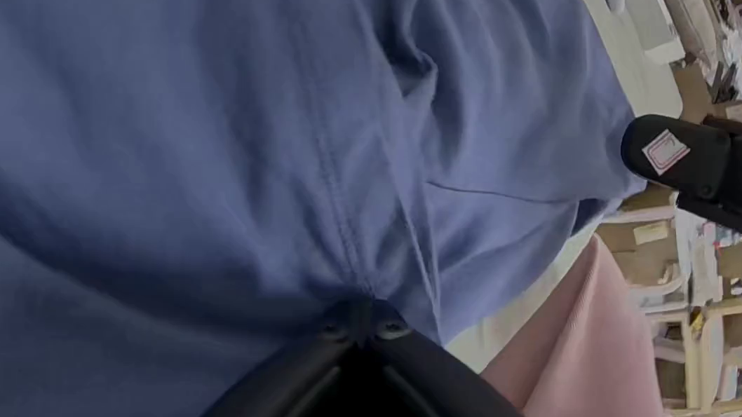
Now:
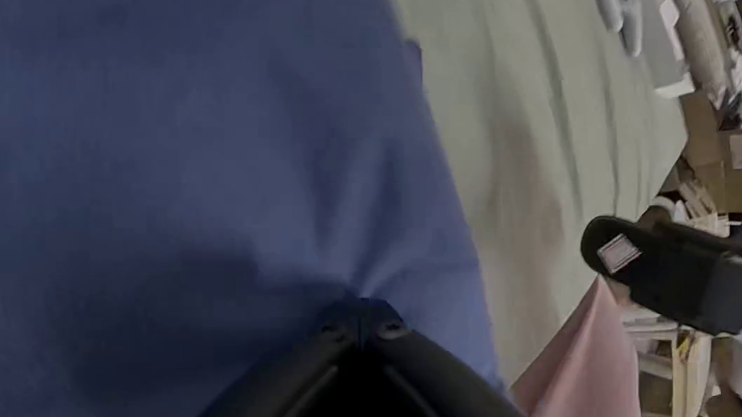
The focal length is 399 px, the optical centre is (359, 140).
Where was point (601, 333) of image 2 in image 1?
[605, 300]
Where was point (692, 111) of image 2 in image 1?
[685, 81]
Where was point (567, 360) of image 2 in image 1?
[565, 332]
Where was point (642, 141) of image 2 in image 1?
[634, 97]
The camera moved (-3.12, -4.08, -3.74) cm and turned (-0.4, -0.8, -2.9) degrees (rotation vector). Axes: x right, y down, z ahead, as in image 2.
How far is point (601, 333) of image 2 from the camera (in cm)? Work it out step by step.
In image 1: (605, 300)
Lens distortion: too large to triangulate
Depth ≈ 26.4 cm
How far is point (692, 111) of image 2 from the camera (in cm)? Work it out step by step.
In image 1: (685, 81)
Lens distortion: too large to triangulate
Depth ≈ 111.5 cm
